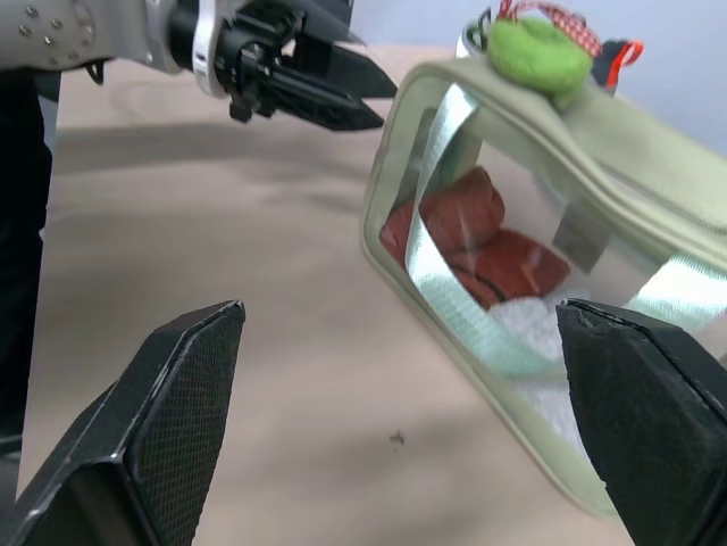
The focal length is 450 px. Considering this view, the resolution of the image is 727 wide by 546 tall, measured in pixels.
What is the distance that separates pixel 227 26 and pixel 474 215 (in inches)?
7.13

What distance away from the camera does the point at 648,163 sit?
0.199 m

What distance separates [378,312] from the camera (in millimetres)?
287

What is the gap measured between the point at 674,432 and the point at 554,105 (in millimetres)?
209

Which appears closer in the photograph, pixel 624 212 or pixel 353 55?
pixel 624 212

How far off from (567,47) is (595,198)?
0.087m

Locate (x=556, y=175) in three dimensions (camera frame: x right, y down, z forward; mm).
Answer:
(93, -46, 210)

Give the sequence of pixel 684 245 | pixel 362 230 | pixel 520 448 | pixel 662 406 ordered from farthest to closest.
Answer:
pixel 362 230 > pixel 520 448 > pixel 684 245 > pixel 662 406

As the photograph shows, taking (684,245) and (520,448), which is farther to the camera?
(520,448)

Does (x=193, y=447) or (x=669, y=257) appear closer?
(x=193, y=447)

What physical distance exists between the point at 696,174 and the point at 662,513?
17.7 cm

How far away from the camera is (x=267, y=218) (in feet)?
1.085

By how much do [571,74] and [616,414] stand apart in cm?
20.1

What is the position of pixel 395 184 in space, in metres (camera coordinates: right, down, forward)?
(0.026, -0.060, 0.305)

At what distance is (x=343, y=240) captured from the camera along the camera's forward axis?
32.8 centimetres

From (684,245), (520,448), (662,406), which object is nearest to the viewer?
(662,406)

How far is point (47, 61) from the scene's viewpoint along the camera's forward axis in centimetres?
26.2

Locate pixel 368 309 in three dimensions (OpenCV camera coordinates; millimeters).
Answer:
(7, 24, 288)

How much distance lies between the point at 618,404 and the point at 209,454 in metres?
0.070

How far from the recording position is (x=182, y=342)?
0.073 m

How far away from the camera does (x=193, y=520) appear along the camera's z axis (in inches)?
2.78

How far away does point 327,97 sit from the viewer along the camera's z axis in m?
0.265

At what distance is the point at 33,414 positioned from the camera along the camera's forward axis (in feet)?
0.679
